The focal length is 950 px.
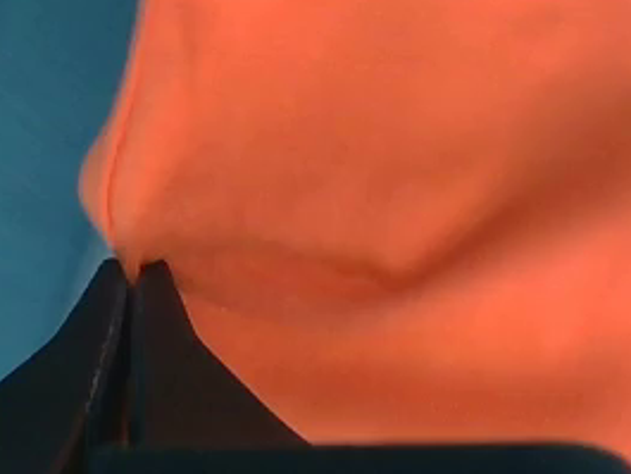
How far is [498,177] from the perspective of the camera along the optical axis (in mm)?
190

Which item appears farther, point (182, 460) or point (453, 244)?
point (453, 244)

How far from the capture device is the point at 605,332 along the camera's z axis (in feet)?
0.648

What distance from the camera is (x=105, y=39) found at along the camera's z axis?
17.9 centimetres

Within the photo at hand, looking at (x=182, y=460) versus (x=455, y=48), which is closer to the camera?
(x=182, y=460)

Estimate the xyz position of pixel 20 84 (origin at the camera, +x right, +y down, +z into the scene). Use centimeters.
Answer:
(-5.9, -3.0, 18.1)

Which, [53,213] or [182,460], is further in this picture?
[53,213]

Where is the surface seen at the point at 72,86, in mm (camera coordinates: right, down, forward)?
(-48, -30, 182)

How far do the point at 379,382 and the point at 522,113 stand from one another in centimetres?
5.9

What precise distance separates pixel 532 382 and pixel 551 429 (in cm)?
1.2

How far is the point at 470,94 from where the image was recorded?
186 mm

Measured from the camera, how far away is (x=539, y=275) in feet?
0.631

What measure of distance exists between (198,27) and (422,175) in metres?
0.052

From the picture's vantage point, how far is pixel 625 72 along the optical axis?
0.614 ft

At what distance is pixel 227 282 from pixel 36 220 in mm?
43

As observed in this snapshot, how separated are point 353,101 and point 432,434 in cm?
6.9

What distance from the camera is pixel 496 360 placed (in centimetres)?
19.6

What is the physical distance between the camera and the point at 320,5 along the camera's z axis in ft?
0.581

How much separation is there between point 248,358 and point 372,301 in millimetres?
27

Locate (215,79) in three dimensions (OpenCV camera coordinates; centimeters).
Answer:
(-1.9, -3.0, 17.6)

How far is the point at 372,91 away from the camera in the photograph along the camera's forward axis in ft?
0.602
